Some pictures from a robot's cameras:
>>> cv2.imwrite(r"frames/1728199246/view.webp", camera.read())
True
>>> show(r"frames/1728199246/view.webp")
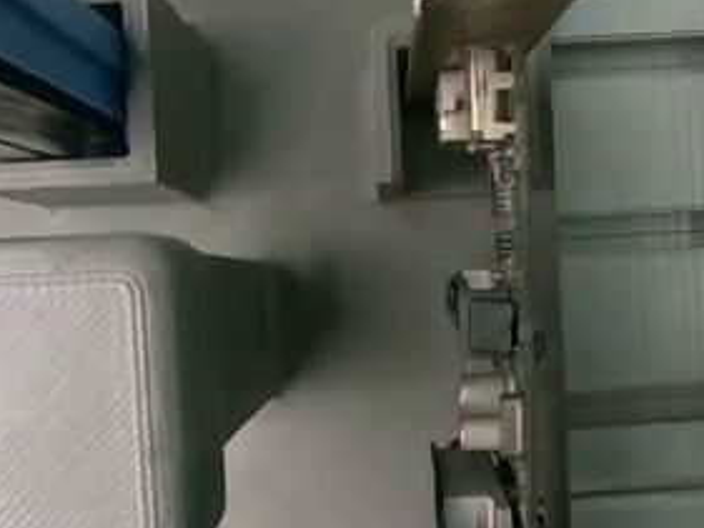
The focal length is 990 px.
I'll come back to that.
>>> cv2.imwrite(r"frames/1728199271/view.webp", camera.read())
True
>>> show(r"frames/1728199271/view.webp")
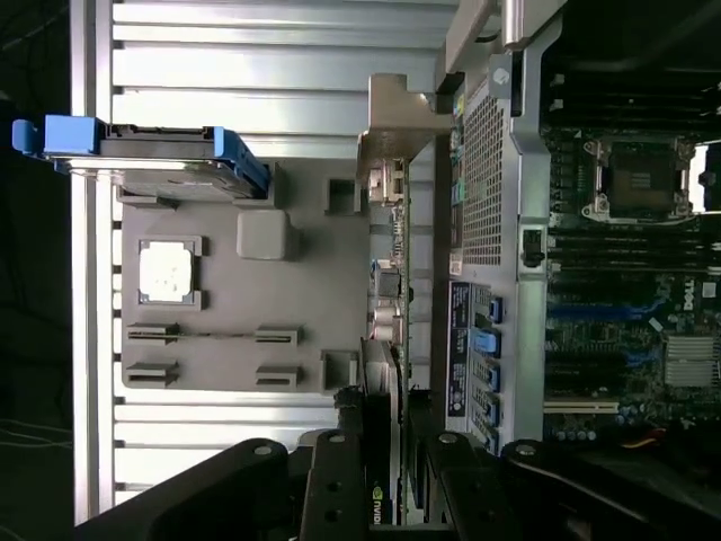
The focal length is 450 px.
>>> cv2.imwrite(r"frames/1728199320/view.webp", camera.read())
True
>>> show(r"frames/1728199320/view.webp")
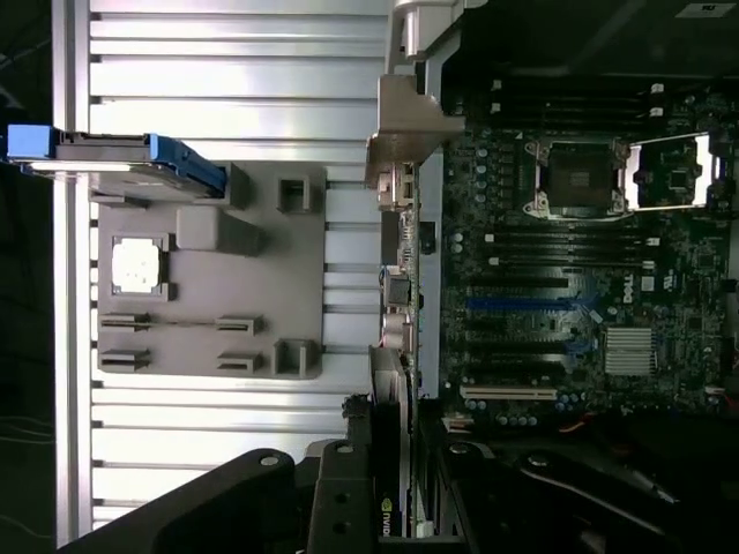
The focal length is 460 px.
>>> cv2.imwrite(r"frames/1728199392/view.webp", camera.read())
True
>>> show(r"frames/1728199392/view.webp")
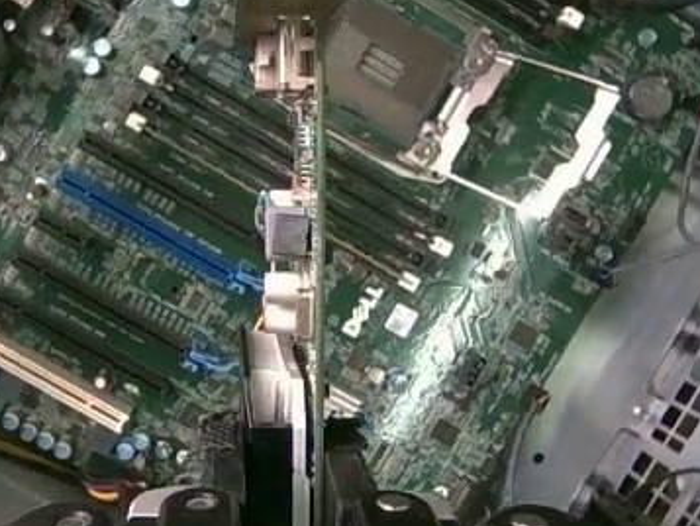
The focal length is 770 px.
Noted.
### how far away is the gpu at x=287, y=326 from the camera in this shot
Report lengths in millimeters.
156 mm.

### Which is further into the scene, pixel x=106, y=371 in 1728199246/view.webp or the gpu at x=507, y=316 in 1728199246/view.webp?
The gpu at x=507, y=316 in 1728199246/view.webp.

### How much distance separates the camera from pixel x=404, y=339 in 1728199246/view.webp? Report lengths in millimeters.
217 mm.

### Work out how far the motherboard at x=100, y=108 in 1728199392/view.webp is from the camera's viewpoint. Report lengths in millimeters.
331 mm.

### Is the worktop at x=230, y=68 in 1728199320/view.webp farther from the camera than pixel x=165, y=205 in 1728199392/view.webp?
Yes.

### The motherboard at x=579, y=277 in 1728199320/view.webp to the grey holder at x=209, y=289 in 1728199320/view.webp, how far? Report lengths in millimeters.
346 mm.

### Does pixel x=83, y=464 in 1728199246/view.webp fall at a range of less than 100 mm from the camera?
Yes.

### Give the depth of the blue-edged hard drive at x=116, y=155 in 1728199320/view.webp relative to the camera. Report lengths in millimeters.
284 mm.

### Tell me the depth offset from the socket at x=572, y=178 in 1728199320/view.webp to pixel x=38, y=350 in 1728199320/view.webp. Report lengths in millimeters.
873 mm.

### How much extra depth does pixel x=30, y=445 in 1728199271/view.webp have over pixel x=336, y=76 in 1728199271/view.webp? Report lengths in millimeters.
840 mm.

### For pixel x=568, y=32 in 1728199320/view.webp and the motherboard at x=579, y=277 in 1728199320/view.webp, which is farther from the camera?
The motherboard at x=579, y=277 in 1728199320/view.webp.

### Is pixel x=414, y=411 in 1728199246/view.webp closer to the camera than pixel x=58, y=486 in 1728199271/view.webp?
Yes.

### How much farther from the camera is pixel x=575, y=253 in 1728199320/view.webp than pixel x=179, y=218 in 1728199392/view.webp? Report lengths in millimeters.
72 mm.

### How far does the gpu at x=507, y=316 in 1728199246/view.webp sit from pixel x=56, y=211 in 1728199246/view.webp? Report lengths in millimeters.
115 mm.

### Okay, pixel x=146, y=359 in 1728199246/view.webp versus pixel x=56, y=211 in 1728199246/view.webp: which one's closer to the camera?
Pixel x=146, y=359 in 1728199246/view.webp.

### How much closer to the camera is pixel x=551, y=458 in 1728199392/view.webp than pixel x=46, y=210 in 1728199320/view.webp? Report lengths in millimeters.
860 mm.

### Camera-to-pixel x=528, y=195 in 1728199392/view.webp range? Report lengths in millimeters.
368 mm.

